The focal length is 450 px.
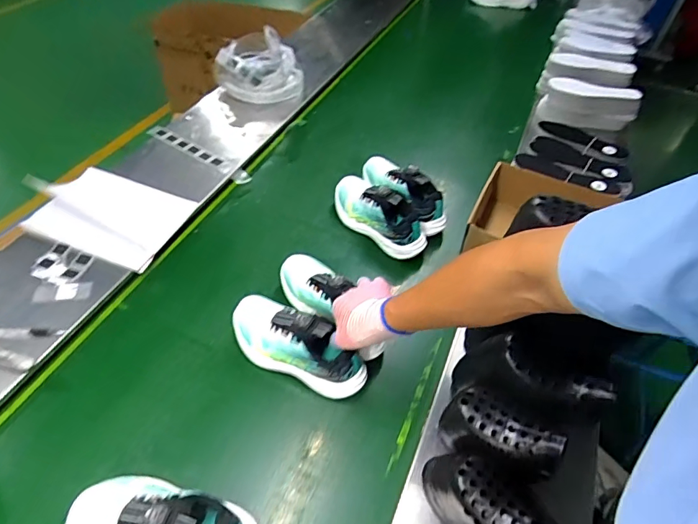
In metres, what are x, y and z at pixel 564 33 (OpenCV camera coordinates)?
(0.701, -0.741, 1.465)

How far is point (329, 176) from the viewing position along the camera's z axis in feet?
3.44

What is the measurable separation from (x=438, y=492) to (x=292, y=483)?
0.20 meters

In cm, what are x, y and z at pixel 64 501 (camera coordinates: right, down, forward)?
(-37.5, 31.6, 59.6)

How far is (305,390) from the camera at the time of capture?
0.71 m

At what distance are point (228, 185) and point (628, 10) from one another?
1542mm

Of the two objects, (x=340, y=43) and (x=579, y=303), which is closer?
(x=579, y=303)

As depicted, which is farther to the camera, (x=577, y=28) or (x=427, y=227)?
(x=577, y=28)

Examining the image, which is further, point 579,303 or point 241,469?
point 241,469

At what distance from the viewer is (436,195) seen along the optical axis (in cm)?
89.5

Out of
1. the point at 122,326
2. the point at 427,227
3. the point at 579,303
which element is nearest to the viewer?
the point at 579,303

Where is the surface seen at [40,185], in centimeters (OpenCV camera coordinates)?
(-56.8, -14.1, 83.1)

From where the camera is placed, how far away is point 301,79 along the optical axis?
1.26 m

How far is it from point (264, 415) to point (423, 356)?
0.921ft

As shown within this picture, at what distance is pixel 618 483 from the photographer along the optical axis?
121.5 cm

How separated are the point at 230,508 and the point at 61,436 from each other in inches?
11.06

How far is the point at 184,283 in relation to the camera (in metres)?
0.82

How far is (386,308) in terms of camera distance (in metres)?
0.55

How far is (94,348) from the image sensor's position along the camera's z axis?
2.406 feet

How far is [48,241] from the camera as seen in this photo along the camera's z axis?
0.85 m

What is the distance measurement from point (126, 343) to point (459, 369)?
533 millimetres

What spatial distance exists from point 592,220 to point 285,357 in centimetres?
47.9

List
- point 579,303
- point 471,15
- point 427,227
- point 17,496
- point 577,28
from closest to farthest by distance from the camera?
1. point 579,303
2. point 17,496
3. point 427,227
4. point 577,28
5. point 471,15
